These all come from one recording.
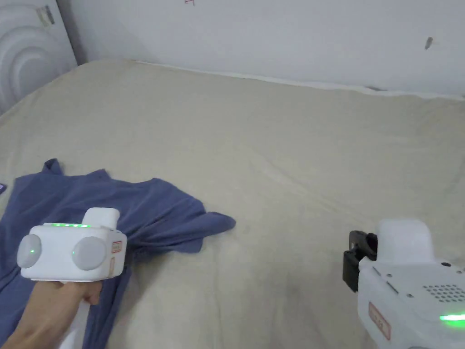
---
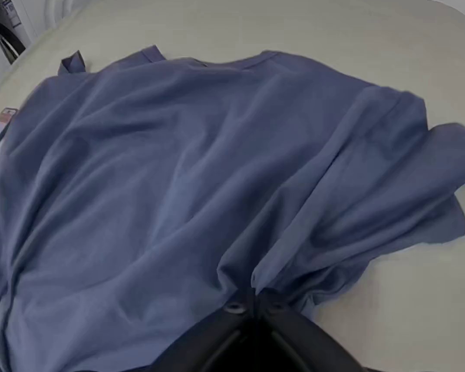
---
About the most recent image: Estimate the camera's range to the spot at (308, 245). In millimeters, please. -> Close to 145 mm.
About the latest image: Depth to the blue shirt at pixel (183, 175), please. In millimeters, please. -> I'd say 187 mm.
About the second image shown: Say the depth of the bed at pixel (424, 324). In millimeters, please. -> Around 119 mm.
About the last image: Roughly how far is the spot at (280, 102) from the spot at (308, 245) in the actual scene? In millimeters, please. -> Somewhere around 117 mm.
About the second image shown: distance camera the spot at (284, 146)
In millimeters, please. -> Looks like 175 mm.
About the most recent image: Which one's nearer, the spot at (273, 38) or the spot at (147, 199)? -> It looks like the spot at (147, 199) is nearer.
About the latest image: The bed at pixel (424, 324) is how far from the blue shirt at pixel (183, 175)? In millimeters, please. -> roughly 212 mm
